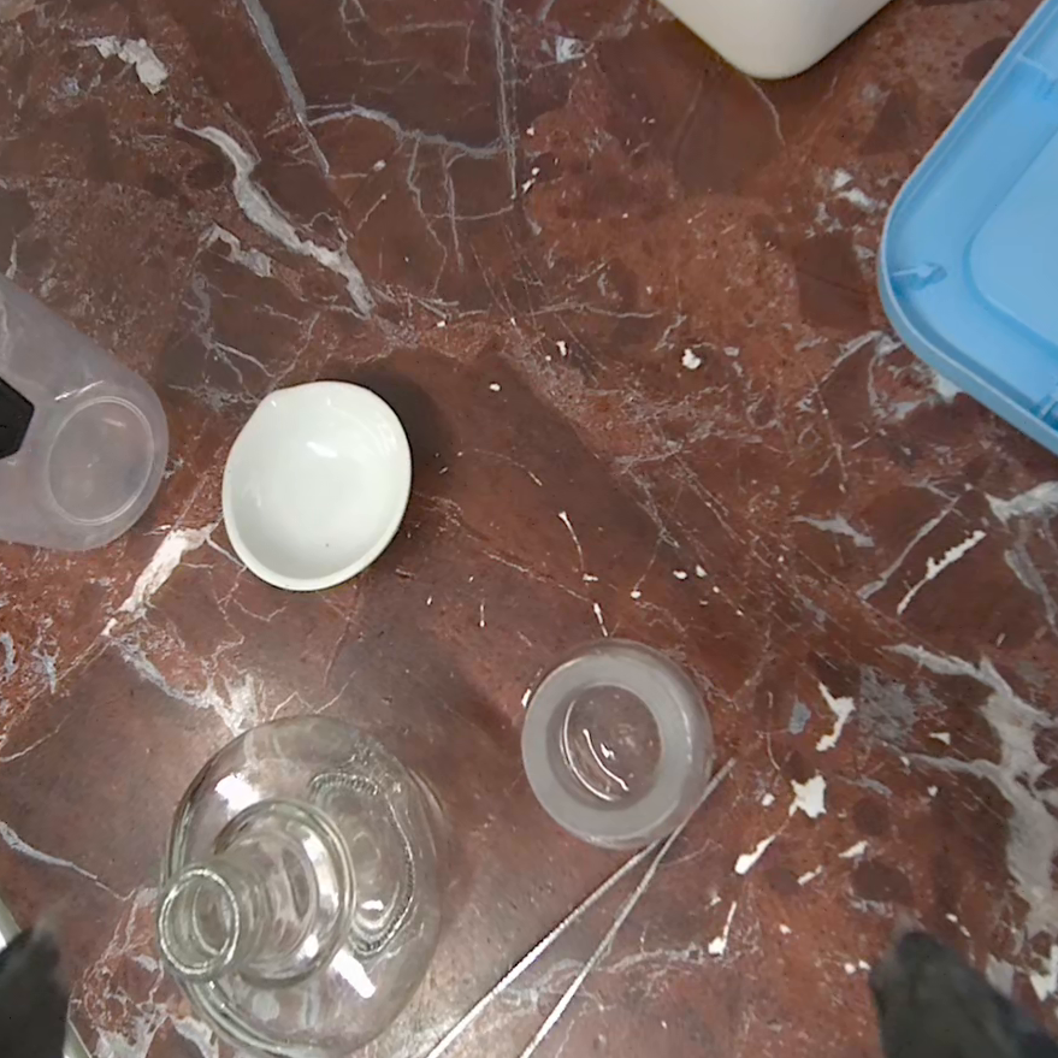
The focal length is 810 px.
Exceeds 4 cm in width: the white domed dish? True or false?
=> true
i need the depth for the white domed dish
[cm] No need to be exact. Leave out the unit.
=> 27
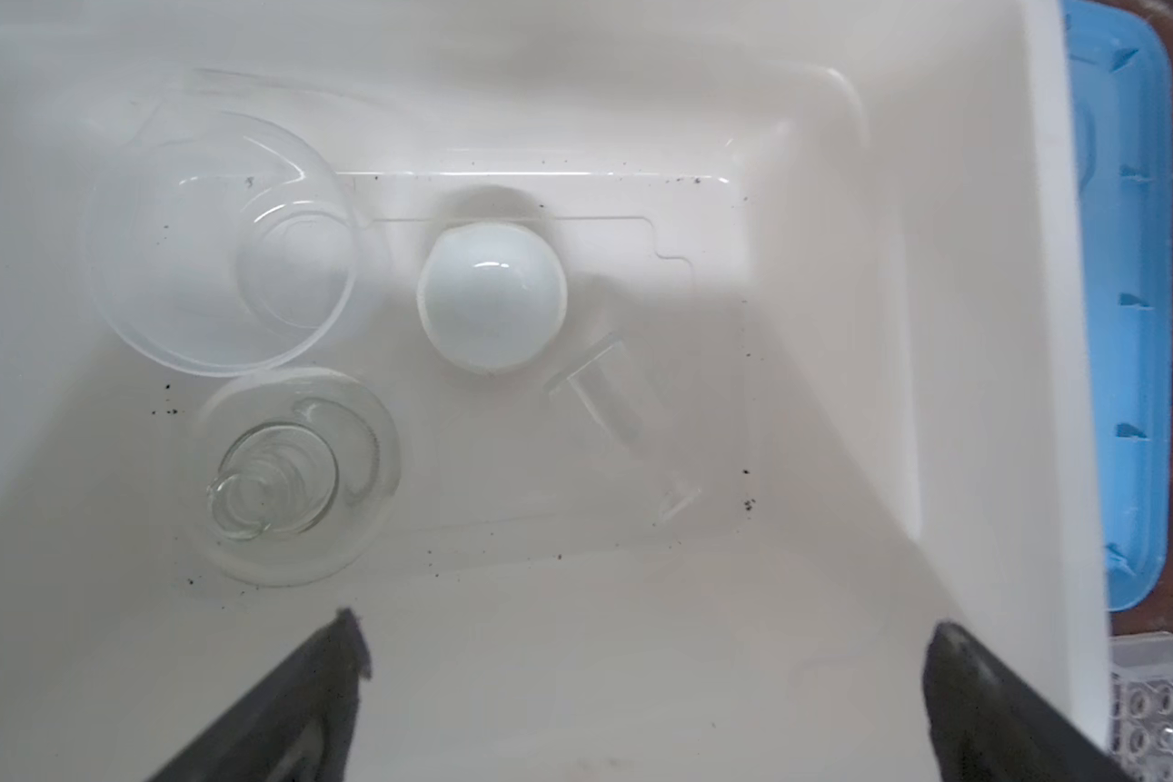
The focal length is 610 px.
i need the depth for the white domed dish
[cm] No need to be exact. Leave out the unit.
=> 30
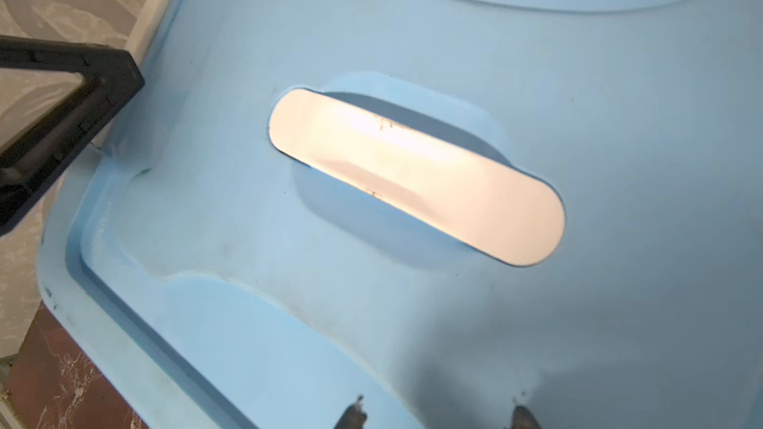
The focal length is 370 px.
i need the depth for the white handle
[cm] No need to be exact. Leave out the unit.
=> 12
